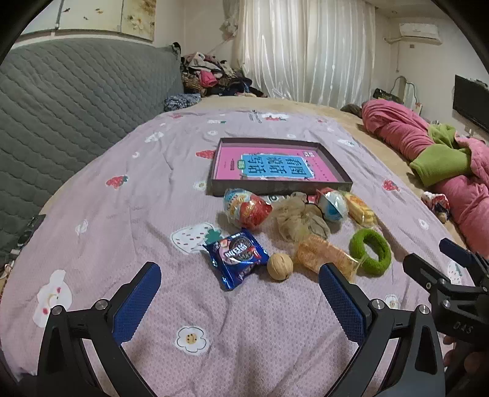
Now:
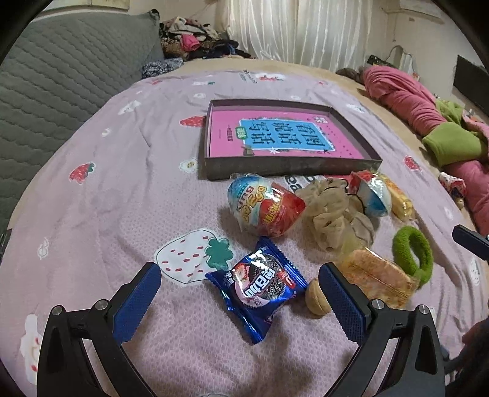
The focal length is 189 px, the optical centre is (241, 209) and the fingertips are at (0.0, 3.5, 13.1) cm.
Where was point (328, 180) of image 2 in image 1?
[294, 193]
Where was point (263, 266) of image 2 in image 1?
[239, 242]
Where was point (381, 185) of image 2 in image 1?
[337, 196]
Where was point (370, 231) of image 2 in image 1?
[323, 228]
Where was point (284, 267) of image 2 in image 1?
[254, 245]
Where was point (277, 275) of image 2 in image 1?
[248, 249]
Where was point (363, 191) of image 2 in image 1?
[322, 202]
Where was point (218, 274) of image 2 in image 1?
[210, 245]
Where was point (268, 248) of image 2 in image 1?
[245, 234]
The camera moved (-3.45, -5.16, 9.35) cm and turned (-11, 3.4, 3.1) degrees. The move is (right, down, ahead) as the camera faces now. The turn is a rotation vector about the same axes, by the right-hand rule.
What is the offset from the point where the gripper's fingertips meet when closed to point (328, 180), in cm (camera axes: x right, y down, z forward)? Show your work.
Same point in image 1: (294, 193)
Lens distortion: too large to triangulate
Depth ≈ 19.1 cm
Right of the camera ≈ 9.5 cm
Down from the camera ≈ -3.2 cm
From the fingertips = (right, down, depth) - fingertips = (9.5, -3.2, 19.1) - (0.0, 3.5, 13.1) = (9.5, -6.7, 6.0) cm
Between the fingers? no
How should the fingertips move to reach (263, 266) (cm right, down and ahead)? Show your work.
Same point in image 1: (239, 242)
Lens distortion: small
With the camera's turn undone = (239, 242) rotated by (11, -3.4, -3.1) degrees = (229, 206)
Shift in y = 206 - 266 = -60 px
Pixels from centre = 206 - 209 = -3 px
Depth = (focal length · move down - pixels from centre · move ahead) / shift = (189 · (-5.16) - (-3) · 9.35) / (-60) = (-975.24 - (-28.05)) / (-60) = -947.19 / (-60) = 15.8 cm
Right of the camera = (x - centre x) · depth / focal length = (263 - 241) · 15.8 / 189 = 1.8 cm
Down from the camera = (y - centre y) · depth / focal length = (266 - 209) · 15.8 / 189 = 4.8 cm
From the fingertips = (right, down, depth) - fingertips = (1.8, 4.8, 15.8) - (0.0, 3.5, 13.1) = (1.8, 1.3, 2.7) cm
Between the fingers? no
